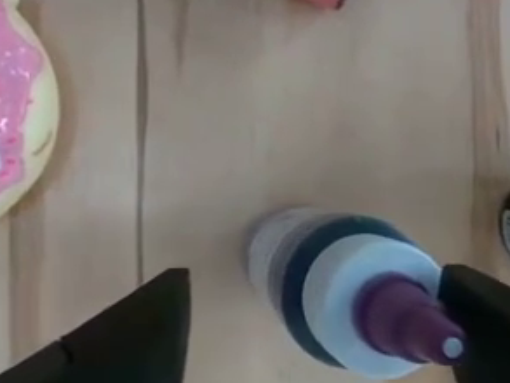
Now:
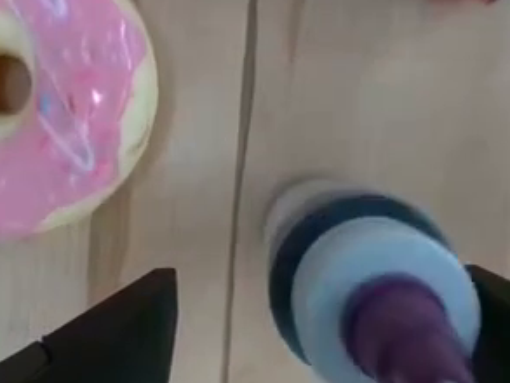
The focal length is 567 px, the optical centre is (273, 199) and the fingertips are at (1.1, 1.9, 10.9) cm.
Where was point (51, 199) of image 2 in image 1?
out of view
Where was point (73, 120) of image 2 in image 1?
out of view
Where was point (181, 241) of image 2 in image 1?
[93, 236]
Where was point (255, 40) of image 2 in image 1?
[145, 54]
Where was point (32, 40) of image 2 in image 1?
out of view
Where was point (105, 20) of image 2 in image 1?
[4, 40]
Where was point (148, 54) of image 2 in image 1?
[47, 70]
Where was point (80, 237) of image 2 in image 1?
[0, 240]
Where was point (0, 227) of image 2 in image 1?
out of view
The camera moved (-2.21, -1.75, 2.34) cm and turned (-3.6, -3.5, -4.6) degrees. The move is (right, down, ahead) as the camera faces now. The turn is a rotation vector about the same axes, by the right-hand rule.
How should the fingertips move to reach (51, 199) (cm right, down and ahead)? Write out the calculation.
Same point in image 1: out of view, so can't triangulate
Depth ≈ 14.6 cm
Right of the camera = (x - centre x) · depth / focal length = (51 - 273) · 14.6 / 567 = -5.7 cm
Down from the camera = (y - centre y) · depth / focal length = (199 - 199) · 14.6 / 567 = 0.0 cm
Offset = (right, down, depth) - fingertips = (-5.7, 0.0, 14.6) - (1.1, 1.9, 10.9) = (-6.8, -1.9, 3.7) cm
Between the fingers? no
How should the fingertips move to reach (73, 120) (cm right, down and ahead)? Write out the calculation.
Same point in image 1: out of view, so can't triangulate
Depth ≈ 14.2 cm
Right of the camera = (x - centre x) · depth / focal length = (73 - 273) · 14.2 / 567 = -5.0 cm
Down from the camera = (y - centre y) · depth / focal length = (120 - 199) · 14.2 / 567 = -2.0 cm
Offset = (right, down, depth) - fingertips = (-5.0, -2.0, 14.2) - (1.1, 1.9, 10.9) = (-6.1, -3.9, 3.3) cm
Between the fingers? no
